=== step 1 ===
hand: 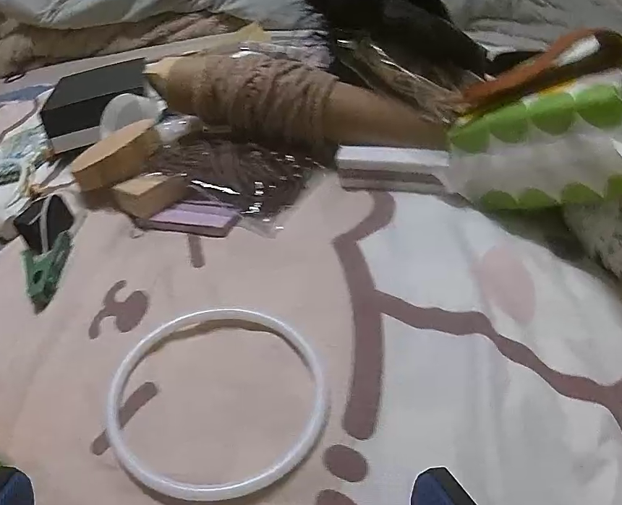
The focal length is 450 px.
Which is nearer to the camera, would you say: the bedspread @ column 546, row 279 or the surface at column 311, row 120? bedspread @ column 546, row 279
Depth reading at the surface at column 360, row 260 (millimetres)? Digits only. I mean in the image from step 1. 206
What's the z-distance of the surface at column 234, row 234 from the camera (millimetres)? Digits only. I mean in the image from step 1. 234
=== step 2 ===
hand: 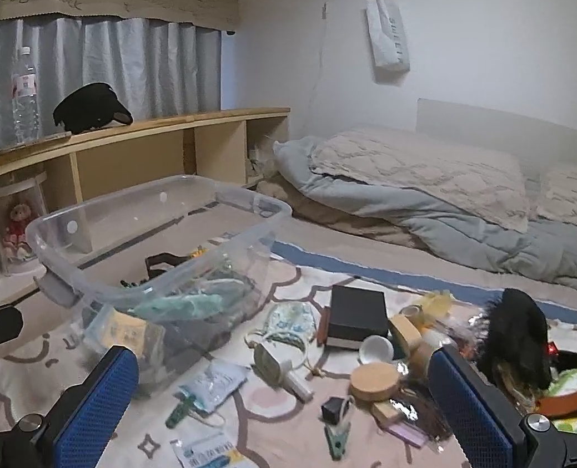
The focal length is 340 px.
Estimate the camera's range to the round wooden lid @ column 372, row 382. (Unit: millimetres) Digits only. 404
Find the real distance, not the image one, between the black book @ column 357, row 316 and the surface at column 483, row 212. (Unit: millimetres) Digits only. 546
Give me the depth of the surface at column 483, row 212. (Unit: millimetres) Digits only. 820
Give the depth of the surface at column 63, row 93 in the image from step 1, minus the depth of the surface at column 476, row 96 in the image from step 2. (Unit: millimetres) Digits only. -739
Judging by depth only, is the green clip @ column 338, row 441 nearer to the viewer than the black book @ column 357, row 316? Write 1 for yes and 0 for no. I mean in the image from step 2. 1
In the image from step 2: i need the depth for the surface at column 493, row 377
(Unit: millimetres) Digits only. 361
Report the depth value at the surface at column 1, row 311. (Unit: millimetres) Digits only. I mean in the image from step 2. 126
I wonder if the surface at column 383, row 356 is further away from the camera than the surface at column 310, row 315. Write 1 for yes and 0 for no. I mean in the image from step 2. 0
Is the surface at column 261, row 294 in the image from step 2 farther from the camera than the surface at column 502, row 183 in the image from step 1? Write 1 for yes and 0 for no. 1
